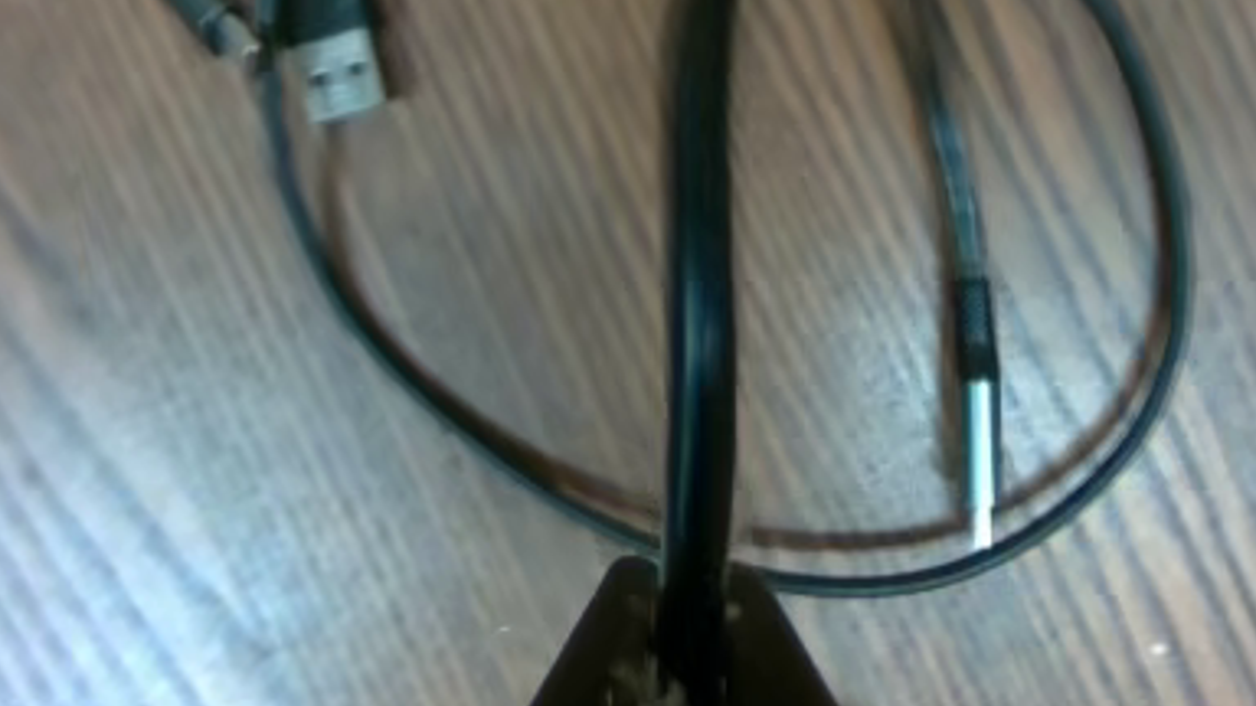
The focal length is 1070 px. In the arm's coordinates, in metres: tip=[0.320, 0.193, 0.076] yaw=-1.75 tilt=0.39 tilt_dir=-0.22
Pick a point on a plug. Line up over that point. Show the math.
Plug: at (325, 24)
Where the gripper would land: (689, 414)
Offset right in the image ≈ -0.058 m
Offset up in the image ≈ 0.063 m
Image right, in the arm's axes = (cos(yaw), sin(yaw)) = (cos(-1.75), sin(-1.75)) = (-0.178, -0.984)
Image up, in the arm's axes = (-sin(yaw), cos(yaw)) = (0.984, -0.178)
Move = offset right × image right + offset up × image up = -0.058 × (-0.178, -0.984) + 0.063 × (0.984, -0.178) = (0.072, 0.046) m
New position = tip + move = (0.320, 0.193) + (0.072, 0.046) = (0.392, 0.239) m
Length of the move = √(0.072² + 0.046²) = 0.085 m
Lined up to begin with (within 0.02 m)? 0.085 ≥ 0.02, so no
